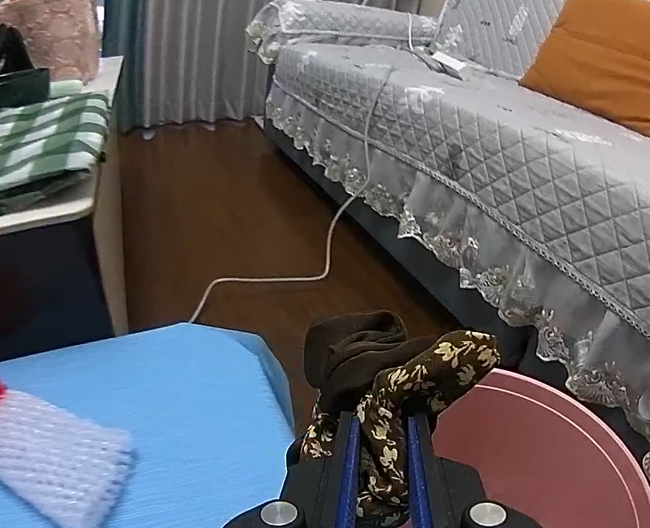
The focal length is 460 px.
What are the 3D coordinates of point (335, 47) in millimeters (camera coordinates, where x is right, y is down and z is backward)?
(17, -712, -1390)

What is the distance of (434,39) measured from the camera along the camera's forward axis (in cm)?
168.1

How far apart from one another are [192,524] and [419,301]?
2.506 ft

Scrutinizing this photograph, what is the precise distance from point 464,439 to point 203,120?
2.001 metres

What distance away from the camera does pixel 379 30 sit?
1.579 m

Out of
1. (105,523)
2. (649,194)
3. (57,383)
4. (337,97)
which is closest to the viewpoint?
(105,523)

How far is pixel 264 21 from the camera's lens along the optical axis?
1512mm

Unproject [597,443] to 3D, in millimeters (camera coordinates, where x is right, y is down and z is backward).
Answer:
(216, 141, -299)

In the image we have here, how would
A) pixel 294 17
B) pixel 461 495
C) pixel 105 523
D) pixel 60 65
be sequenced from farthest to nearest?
pixel 294 17 → pixel 60 65 → pixel 105 523 → pixel 461 495

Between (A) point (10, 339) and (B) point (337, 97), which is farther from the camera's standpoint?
(B) point (337, 97)

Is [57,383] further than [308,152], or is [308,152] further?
[308,152]

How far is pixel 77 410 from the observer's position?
240 millimetres

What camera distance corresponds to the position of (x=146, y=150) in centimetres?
168.0

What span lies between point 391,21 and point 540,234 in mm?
1368

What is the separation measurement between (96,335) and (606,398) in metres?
0.574

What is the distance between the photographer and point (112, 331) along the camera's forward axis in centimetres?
30.8

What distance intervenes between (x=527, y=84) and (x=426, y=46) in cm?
67.3

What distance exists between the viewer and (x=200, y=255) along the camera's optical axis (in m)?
1.008

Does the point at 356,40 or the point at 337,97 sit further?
the point at 356,40

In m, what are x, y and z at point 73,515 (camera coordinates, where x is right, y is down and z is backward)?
(-0.124, 0.113, -0.170)

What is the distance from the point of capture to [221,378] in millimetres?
279

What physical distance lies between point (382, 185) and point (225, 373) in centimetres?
70.5

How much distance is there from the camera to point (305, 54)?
1.268 meters
